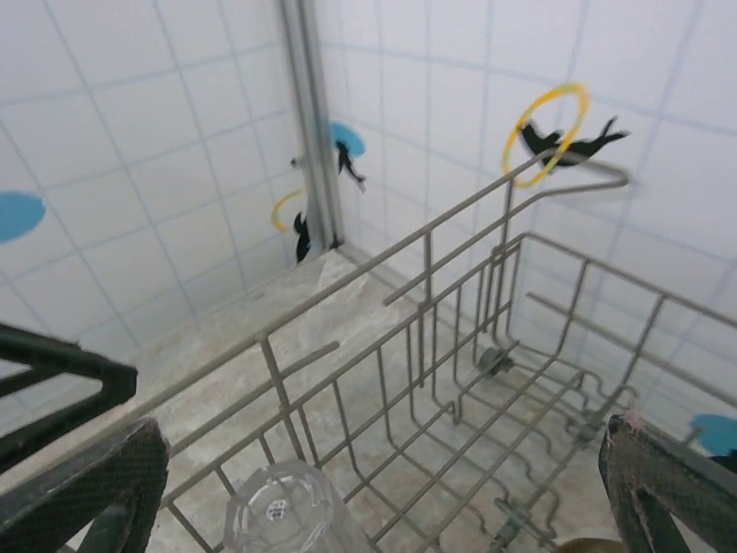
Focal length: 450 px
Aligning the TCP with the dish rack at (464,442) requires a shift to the right.
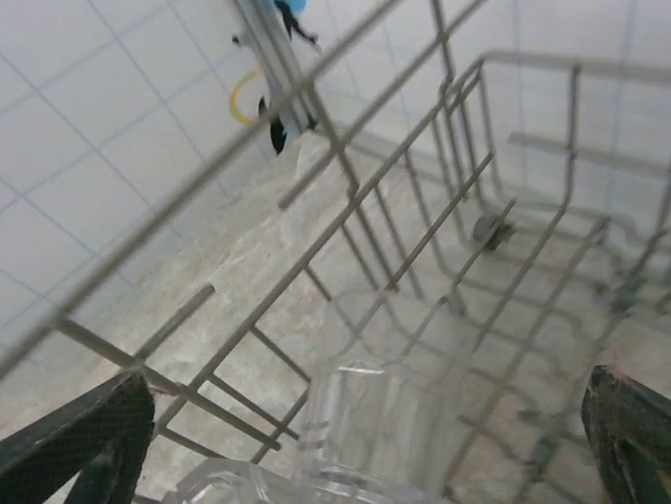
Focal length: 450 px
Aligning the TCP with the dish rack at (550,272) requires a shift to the right.
